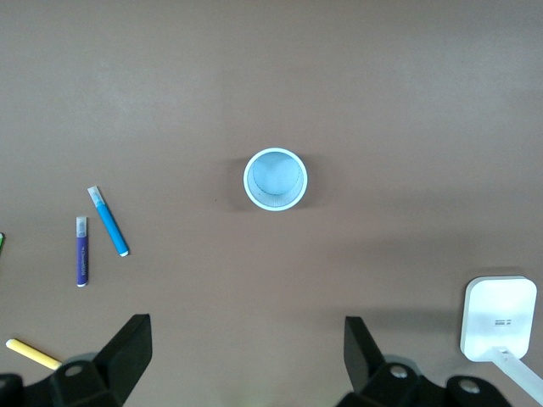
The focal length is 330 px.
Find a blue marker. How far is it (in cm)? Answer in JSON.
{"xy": [109, 221], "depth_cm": 57.3}
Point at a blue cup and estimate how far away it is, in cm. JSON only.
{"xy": [275, 178], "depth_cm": 55.5}
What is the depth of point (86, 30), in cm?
51.4
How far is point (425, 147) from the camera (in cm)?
54.8
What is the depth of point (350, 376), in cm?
13.9
